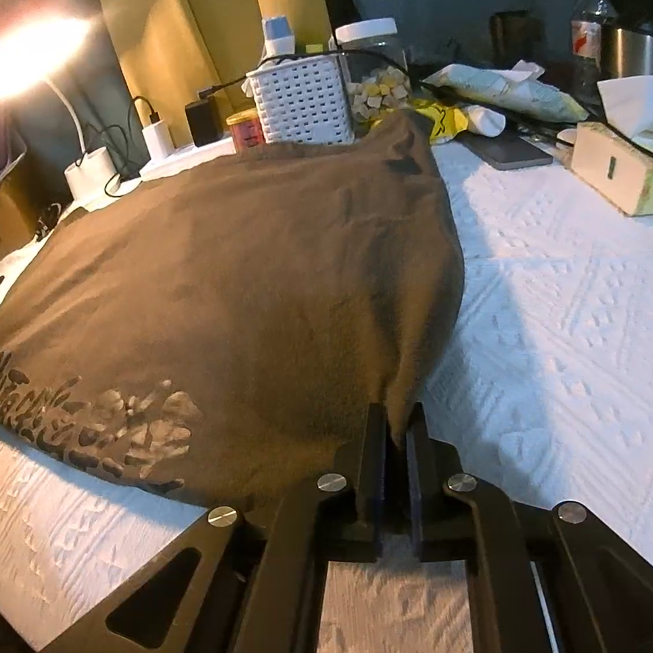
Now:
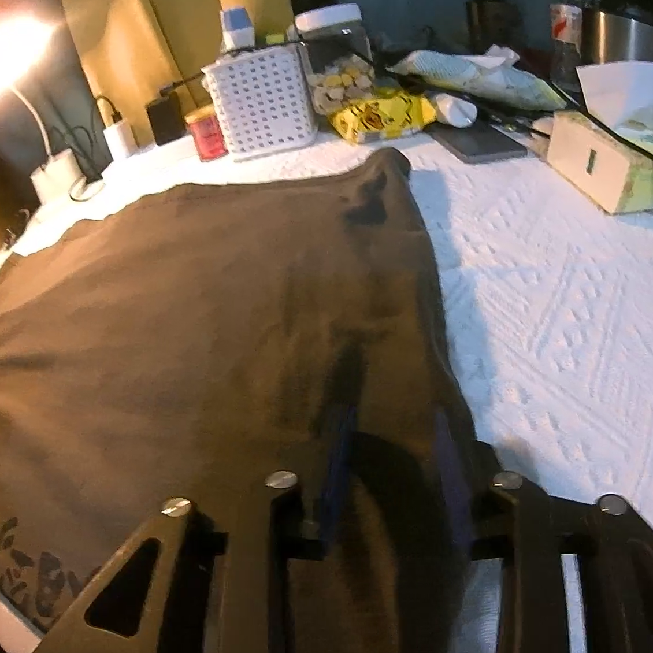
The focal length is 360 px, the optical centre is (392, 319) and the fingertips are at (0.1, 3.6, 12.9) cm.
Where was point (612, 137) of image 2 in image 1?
[630, 145]
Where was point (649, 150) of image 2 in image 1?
out of view
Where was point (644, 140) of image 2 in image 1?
out of view
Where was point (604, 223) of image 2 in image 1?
[624, 223]
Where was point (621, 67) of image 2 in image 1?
[638, 81]
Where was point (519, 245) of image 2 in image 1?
[550, 240]
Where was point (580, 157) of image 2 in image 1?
[601, 164]
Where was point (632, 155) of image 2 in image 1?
[648, 161]
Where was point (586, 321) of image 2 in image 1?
[611, 305]
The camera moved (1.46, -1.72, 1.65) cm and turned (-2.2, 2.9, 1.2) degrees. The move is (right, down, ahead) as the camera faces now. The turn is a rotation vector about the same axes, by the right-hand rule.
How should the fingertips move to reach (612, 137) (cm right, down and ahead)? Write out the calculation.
Match in image 1: (630, 145)
Lens distortion: too large to triangulate
Depth by eye ≈ 19.0 cm
Right of the camera ≈ 15.3 cm
Down from the camera ≈ -12.6 cm
From the fingertips = (right, down, depth) - fingertips = (15.3, -12.6, 19.0) - (0.1, 3.6, 12.9) = (15.2, -16.2, 6.1) cm
Would the fingertips close on that exact spot? no
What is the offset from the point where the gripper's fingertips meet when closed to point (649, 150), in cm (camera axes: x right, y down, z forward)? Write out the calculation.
Match in image 1: out of view, so can't triangulate
Depth by eye ≈ 18.0 cm
Right of the camera ≈ 17.8 cm
Down from the camera ≈ -11.7 cm
From the fingertips = (right, down, depth) - fingertips = (17.8, -11.7, 18.0) - (0.1, 3.6, 12.9) = (17.7, -15.3, 5.1) cm
Would the fingertips close on that exact spot? no
